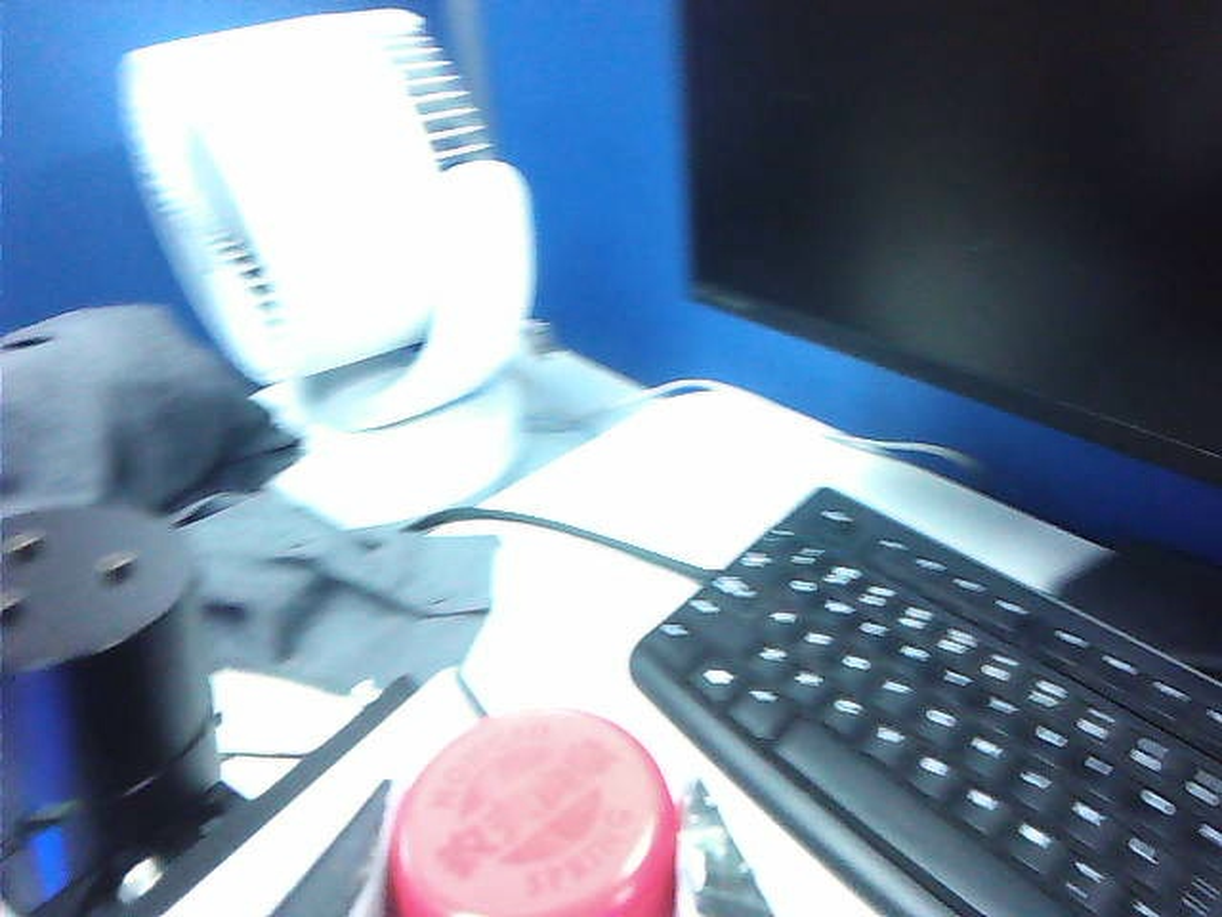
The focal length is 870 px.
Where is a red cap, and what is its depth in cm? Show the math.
Pixel: (541, 816)
Edges: (398, 813), (674, 813)
Size in the image = 674 - 398 = 276 px
Real size: about 3.0 cm
Distance = focal length * real size / size in the image = 870 * 3.0 / 276 = 9.5 cm
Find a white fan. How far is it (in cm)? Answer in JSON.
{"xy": [340, 220], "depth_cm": 45.6}
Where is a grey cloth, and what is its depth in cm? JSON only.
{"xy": [128, 415], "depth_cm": 44.2}
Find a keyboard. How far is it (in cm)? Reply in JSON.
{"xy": [944, 726], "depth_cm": 33.7}
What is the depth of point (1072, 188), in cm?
27.1
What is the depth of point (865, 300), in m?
0.35
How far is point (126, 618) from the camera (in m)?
0.19
